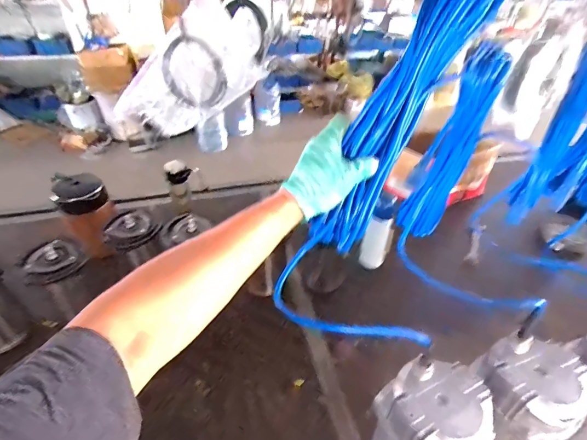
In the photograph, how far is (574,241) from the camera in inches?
42.36

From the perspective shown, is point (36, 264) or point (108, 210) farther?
point (108, 210)

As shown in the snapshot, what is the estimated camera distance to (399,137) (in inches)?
17.35

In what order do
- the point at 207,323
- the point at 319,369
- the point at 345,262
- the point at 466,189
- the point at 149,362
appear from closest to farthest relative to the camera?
the point at 149,362, the point at 207,323, the point at 319,369, the point at 345,262, the point at 466,189

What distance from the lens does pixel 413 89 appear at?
412 mm

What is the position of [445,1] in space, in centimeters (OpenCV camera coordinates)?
(16.8, -24.0, 37.2)

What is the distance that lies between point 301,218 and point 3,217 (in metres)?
1.377

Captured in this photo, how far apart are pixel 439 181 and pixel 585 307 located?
2.332 feet

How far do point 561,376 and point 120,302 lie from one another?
1.899ft

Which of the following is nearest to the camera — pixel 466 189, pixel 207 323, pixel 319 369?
pixel 207 323

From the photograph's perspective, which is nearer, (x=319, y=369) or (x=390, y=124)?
(x=390, y=124)

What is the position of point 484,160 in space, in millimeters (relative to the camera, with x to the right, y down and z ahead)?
(688, -214, 1218)

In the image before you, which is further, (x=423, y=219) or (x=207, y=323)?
(x=423, y=219)

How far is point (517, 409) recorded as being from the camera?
1.472 feet

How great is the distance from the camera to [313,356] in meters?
0.784

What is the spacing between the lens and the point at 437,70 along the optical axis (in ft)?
1.341

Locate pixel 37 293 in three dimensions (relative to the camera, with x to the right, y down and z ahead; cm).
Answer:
(-57.8, 16.6, 76.5)

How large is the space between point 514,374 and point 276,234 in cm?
38.3

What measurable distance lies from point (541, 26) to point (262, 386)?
817mm

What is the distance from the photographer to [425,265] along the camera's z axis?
4.557 feet

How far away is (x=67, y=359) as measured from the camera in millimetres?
258

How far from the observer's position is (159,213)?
1120mm

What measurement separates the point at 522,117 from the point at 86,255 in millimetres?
923
